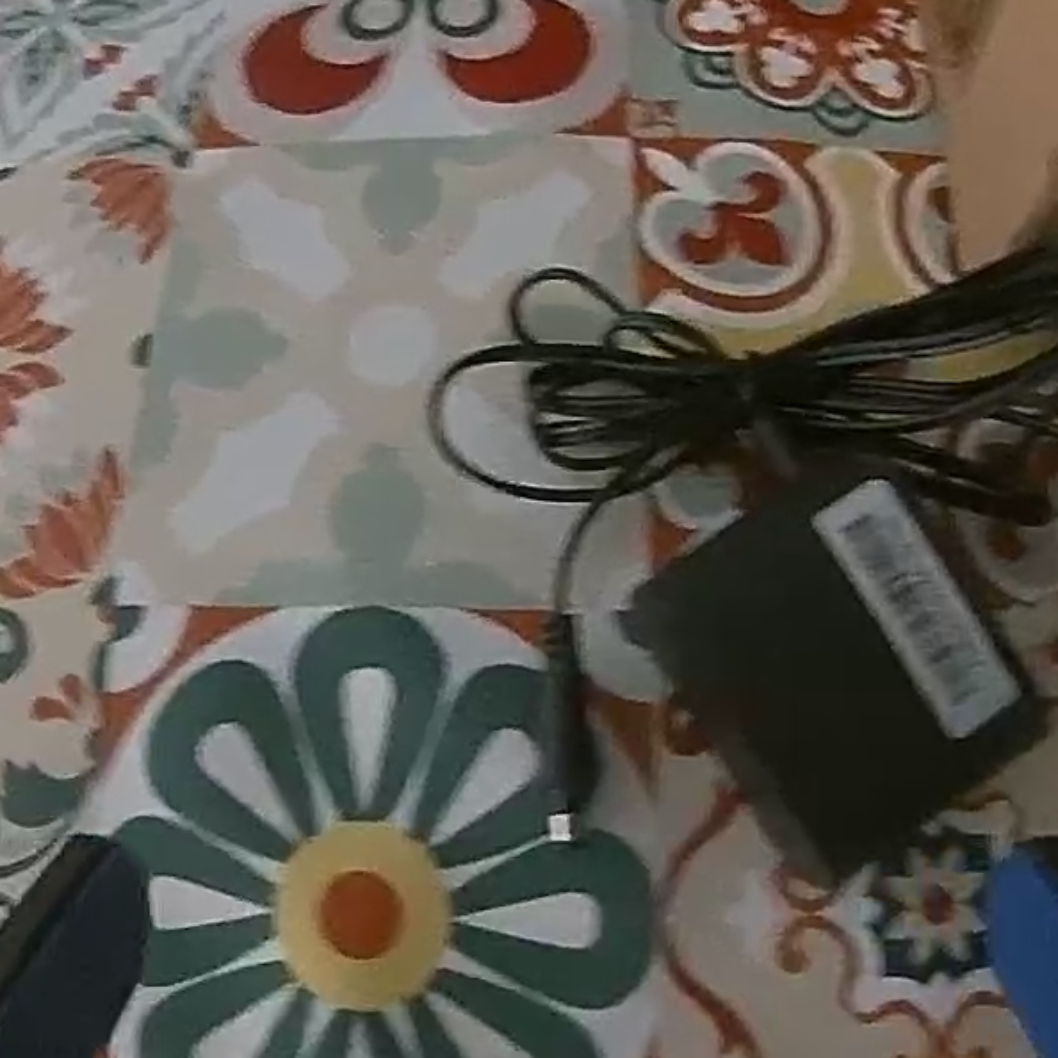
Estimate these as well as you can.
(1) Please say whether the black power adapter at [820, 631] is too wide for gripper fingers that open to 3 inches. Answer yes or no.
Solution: no
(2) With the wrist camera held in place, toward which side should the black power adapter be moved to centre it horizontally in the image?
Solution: left
